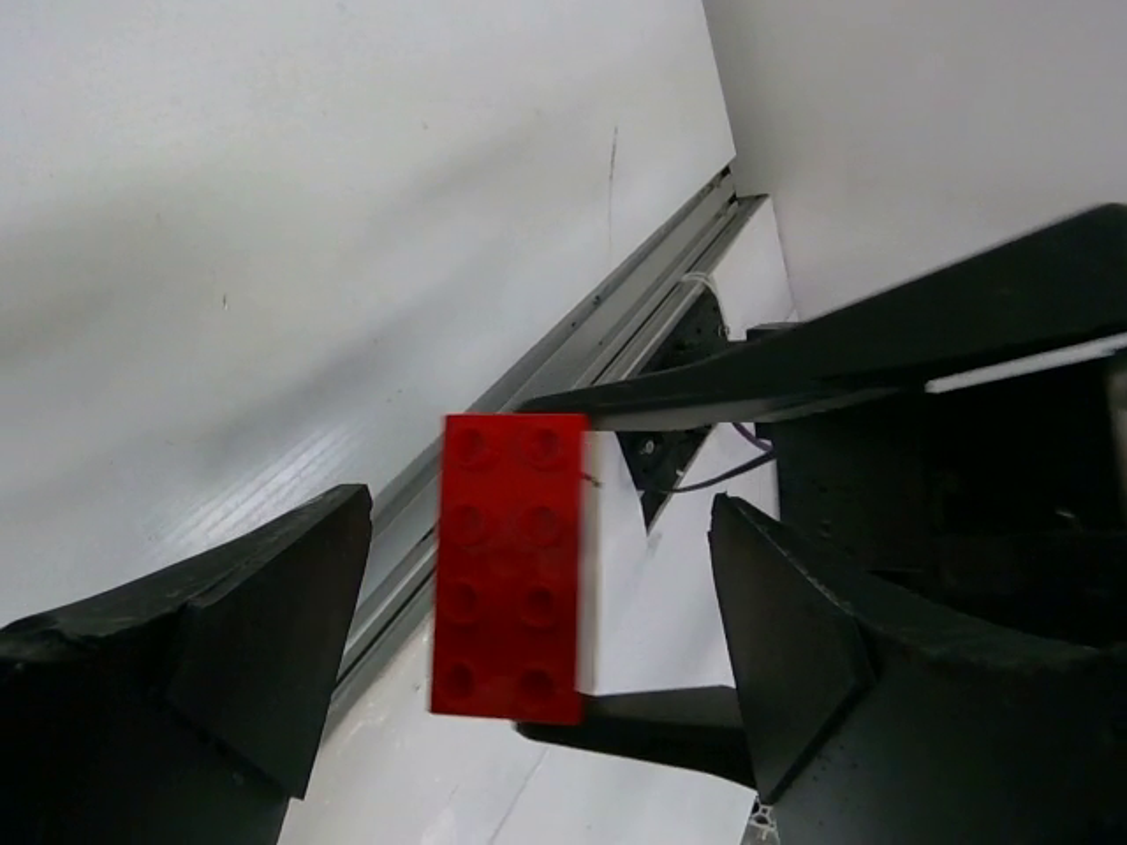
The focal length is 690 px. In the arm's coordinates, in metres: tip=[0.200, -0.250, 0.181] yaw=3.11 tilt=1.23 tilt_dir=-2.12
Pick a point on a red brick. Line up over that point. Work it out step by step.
Red brick: pixel (513, 567)
Where the gripper would land: (535, 506)
Gap right in the picture ≈ -0.005 m
Gap up in the picture ≈ -0.013 m
Picture right, in the arm's axes = (cos(yaw), sin(yaw)) = (cos(3.11), sin(3.11)) = (-1.000, 0.032)
Picture up, in the arm's axes = (-sin(yaw), cos(yaw)) = (-0.032, -1.000)
Move = gap right × picture right + gap up × picture up = -0.005 × (-1.000, 0.032) + (-0.013) × (-0.032, -1.000) = (0.005, 0.013) m
Goal = tip + move = (0.200, -0.250) + (0.005, 0.013) = (0.205, -0.237) m
Distance to move = √(0.005² + 0.013²) = 0.014 m
Already lined up (within 0.02 m)? 0.014 < 0.02, so yes
